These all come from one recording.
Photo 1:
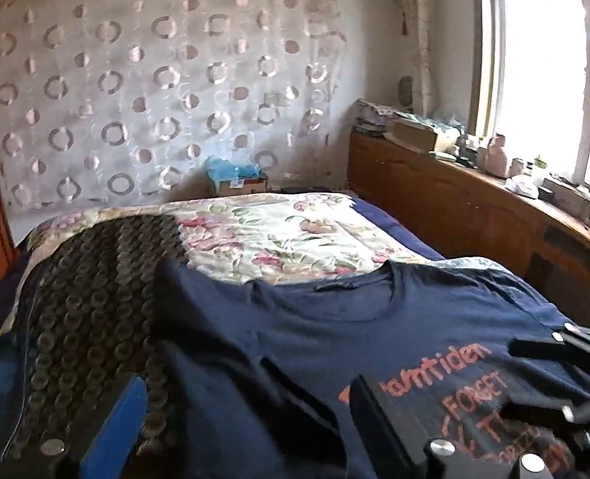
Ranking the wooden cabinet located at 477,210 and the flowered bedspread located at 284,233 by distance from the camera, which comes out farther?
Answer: wooden cabinet
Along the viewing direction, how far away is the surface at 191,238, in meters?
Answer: 1.099
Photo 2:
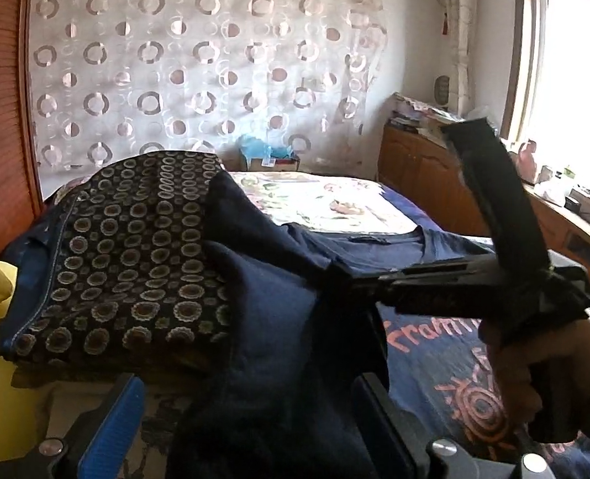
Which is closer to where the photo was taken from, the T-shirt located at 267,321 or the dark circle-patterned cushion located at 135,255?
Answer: T-shirt
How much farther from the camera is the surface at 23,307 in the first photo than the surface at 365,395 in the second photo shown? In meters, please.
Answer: 0.139
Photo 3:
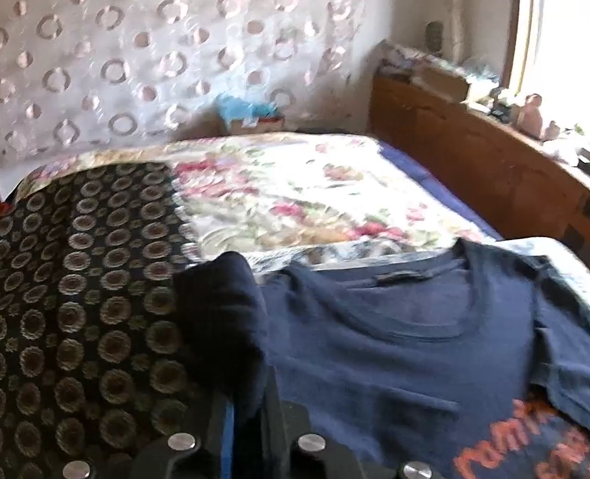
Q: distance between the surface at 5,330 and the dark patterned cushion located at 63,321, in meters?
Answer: 0.037
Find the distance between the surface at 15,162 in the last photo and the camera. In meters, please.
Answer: 1.422
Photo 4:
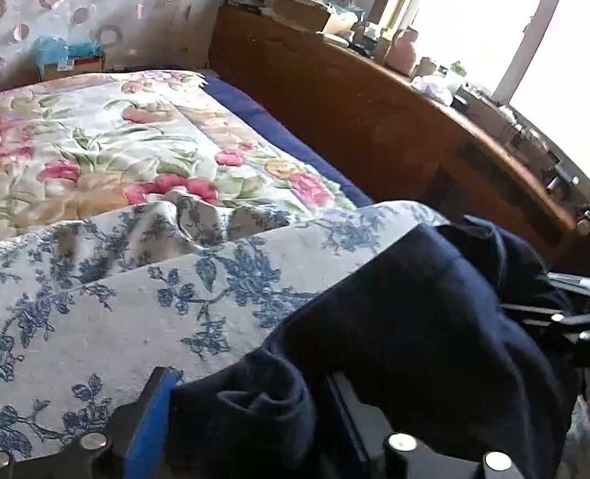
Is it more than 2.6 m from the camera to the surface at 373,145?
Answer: No.
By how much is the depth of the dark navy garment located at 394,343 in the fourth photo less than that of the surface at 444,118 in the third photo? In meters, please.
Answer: 1.466
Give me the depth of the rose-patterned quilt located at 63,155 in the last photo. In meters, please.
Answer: 0.577
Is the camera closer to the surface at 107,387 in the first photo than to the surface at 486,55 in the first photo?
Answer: Yes.
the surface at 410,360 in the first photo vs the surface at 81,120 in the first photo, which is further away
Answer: surface at 81,120 in the first photo
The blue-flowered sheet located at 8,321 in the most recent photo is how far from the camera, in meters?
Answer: 0.098
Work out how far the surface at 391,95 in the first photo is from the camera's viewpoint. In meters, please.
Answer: 2.295
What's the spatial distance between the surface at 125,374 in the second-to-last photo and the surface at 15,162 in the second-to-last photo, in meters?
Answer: 2.043
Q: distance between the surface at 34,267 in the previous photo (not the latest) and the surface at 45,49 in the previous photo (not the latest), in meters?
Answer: 1.815
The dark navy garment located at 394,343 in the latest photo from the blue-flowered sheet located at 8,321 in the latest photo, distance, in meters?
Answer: 0.161
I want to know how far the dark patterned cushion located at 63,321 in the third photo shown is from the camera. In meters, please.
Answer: 0.133
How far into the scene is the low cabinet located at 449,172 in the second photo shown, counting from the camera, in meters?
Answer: 1.768
